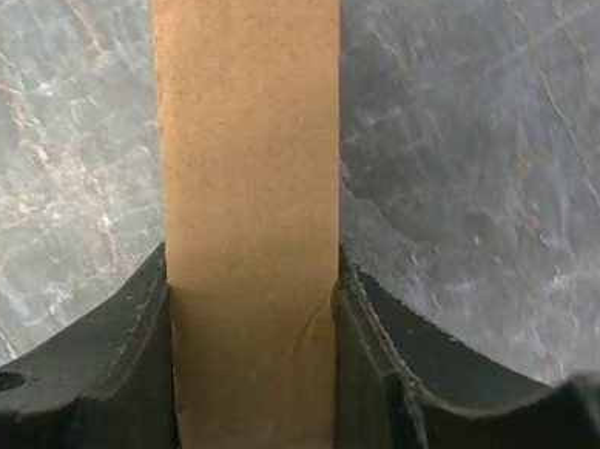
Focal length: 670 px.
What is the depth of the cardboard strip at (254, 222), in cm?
11.3
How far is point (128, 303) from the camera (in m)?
0.105
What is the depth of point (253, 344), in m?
0.119
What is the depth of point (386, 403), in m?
0.076
